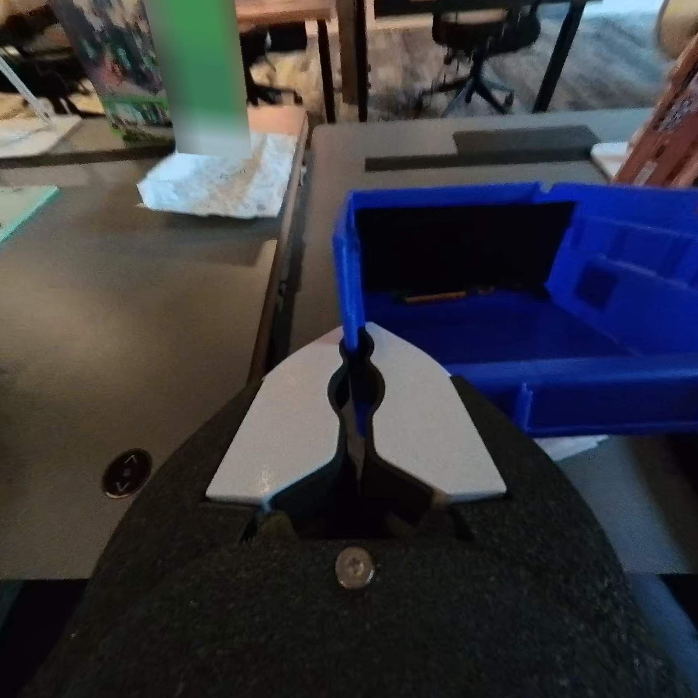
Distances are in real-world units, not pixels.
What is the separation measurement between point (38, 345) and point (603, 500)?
52.3cm

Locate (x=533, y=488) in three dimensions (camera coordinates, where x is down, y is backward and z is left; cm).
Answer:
(2.9, -6.4, -3.8)

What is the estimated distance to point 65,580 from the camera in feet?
0.675

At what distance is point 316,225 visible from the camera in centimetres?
46.1

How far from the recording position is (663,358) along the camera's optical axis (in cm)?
12.0

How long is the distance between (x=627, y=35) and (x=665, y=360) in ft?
15.845

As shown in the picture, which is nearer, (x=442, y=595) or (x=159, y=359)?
(x=442, y=595)

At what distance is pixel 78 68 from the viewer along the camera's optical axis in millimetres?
1716

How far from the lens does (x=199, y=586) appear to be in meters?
0.048

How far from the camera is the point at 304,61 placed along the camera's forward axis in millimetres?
3106

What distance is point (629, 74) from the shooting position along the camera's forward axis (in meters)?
2.423

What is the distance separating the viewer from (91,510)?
226 mm

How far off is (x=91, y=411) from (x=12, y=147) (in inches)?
25.75

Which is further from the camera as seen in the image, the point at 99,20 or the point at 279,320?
the point at 99,20

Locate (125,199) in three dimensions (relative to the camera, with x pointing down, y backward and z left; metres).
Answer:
(-0.218, -0.464, 0.322)

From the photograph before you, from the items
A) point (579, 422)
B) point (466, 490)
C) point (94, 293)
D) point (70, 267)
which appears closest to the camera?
point (466, 490)

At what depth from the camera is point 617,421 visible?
0.128 m

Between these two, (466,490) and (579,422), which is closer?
(466,490)

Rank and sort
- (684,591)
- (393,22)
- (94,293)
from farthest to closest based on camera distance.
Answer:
(393,22) → (94,293) → (684,591)

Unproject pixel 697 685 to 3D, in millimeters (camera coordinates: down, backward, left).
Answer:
(275, -251, -287)

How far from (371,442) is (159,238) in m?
0.441

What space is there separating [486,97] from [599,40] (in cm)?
217.1

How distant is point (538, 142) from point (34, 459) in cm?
81.2
